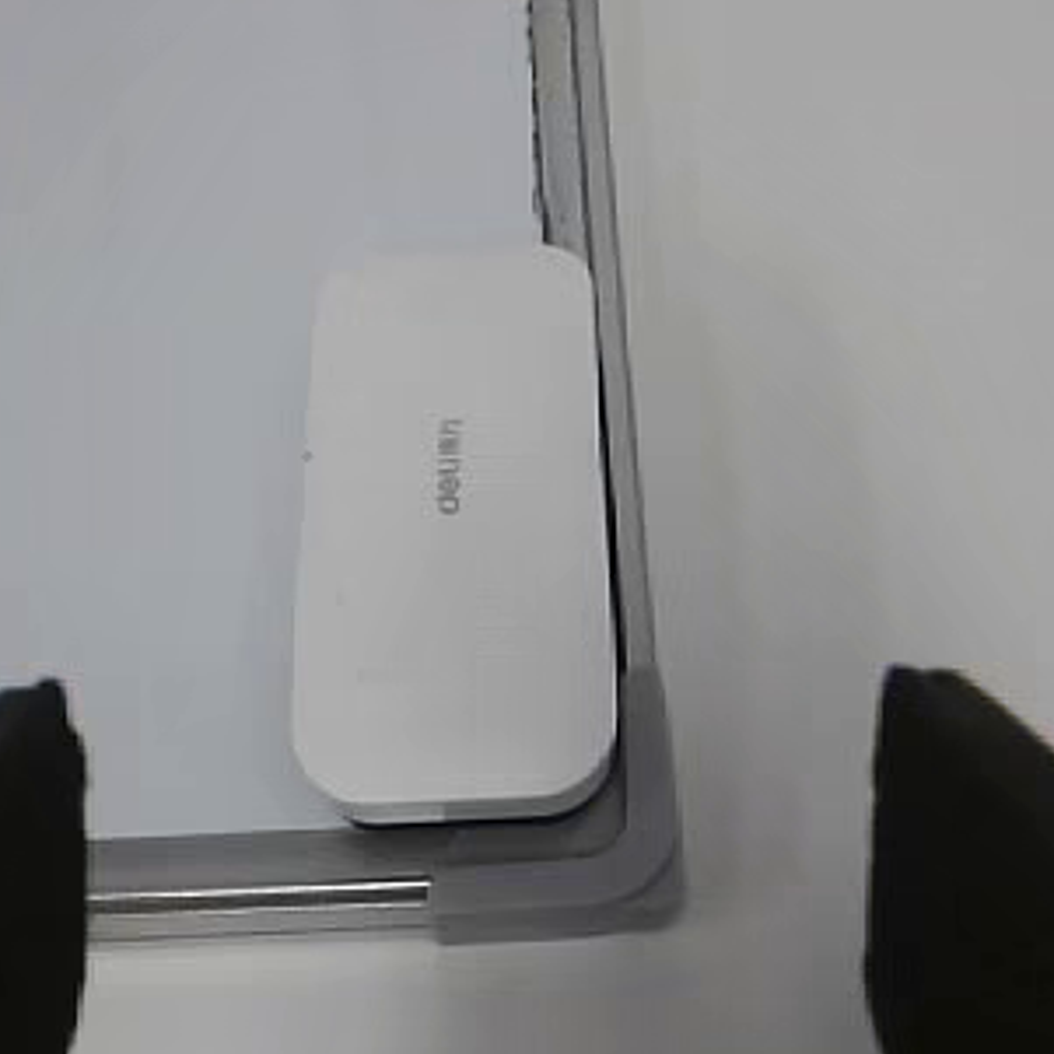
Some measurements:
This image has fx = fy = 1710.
Q1. is the white rounded-rectangular plastic eraser thinner than 0.097 m across
A1. Yes.

